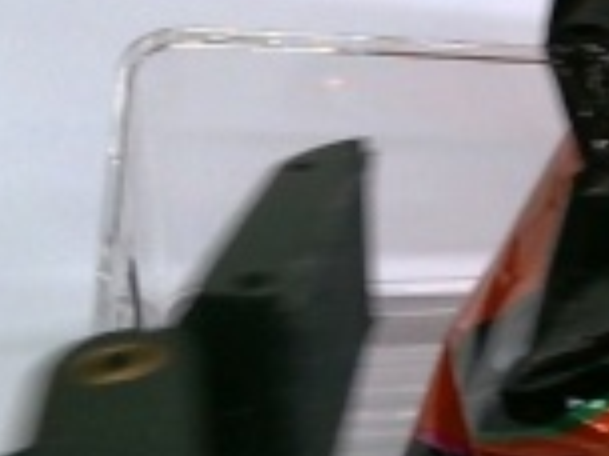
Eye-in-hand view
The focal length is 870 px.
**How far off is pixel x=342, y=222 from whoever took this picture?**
Looks like 9.1 cm.

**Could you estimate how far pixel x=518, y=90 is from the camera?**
Approximately 28.3 cm.

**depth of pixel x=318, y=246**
8.4 cm.

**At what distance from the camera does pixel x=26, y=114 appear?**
Estimated at 26.4 cm.

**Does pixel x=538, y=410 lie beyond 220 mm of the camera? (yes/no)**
No

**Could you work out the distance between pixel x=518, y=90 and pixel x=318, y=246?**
Roughly 21.6 cm in a straight line.

